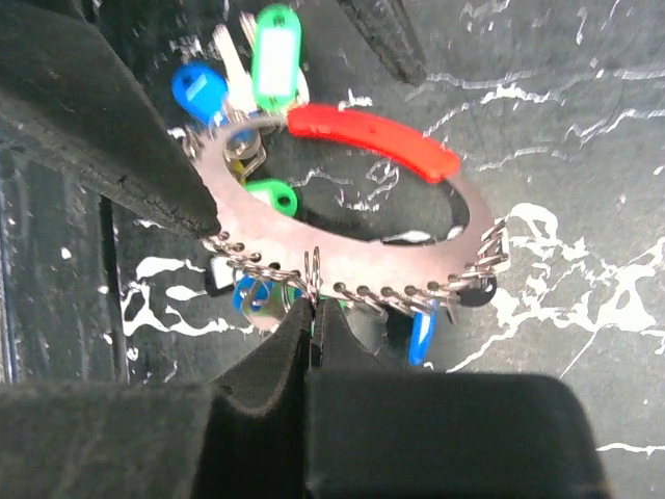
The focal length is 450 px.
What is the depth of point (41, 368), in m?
0.248
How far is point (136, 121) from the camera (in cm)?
11.0
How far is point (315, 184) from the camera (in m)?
0.214
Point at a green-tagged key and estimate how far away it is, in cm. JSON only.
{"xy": [278, 26], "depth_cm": 20.0}
